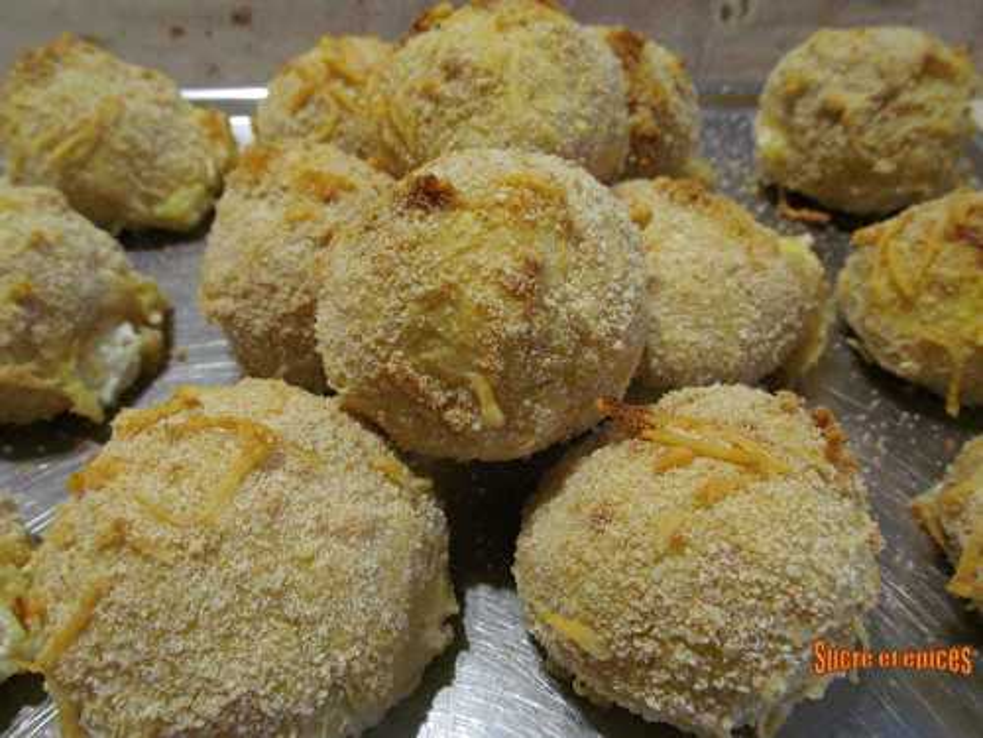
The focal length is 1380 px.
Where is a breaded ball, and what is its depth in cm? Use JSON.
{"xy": [482, 304], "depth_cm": 23.0}
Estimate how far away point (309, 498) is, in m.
0.230
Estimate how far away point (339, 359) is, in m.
0.244
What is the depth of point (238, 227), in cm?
28.0
